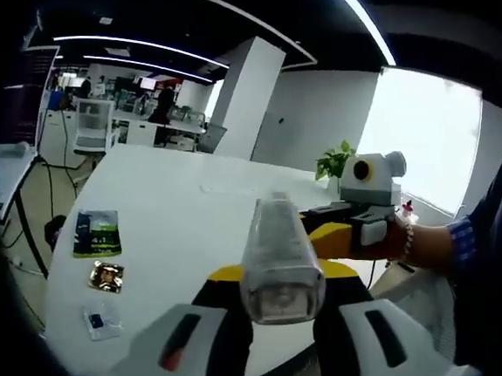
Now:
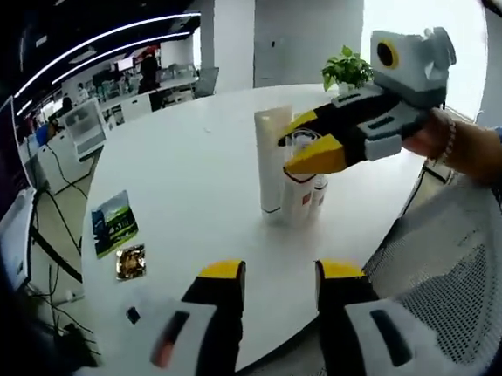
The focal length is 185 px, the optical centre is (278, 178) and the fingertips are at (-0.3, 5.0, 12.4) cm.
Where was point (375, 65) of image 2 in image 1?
[350, 180]
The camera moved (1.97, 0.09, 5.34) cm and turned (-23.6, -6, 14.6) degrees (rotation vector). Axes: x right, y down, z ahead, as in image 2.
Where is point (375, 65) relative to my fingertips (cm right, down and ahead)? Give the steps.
Match in image 1: (350, 180)
Lens distortion: too large to triangulate
Depth ≈ 13.9 cm
Right of the camera ≈ 9.7 cm
Down from the camera ≈ -11.2 cm
Offset = (right, down, depth) - fingertips = (9.7, -11.2, 13.9) - (-0.3, 5.0, 12.4) = (10.0, -16.2, 1.5) cm
Between the fingers? no
